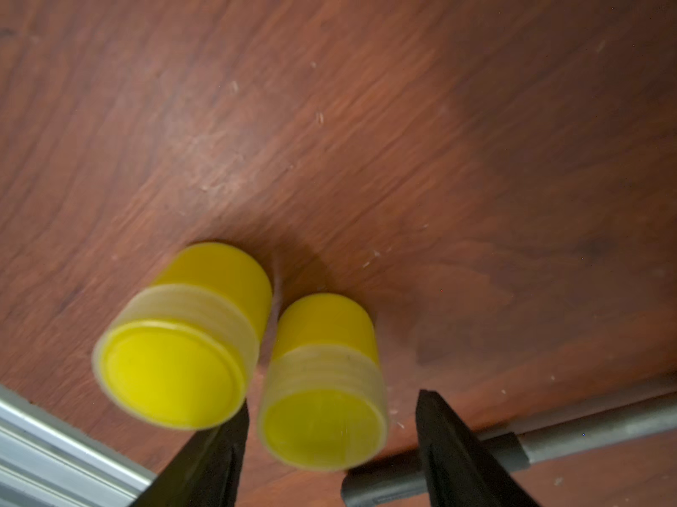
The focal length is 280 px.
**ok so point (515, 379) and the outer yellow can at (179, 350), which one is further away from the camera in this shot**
Point (515, 379).

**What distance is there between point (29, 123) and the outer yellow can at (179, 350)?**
Roughly 0.065 m.

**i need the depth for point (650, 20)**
Roughly 0.061 m.

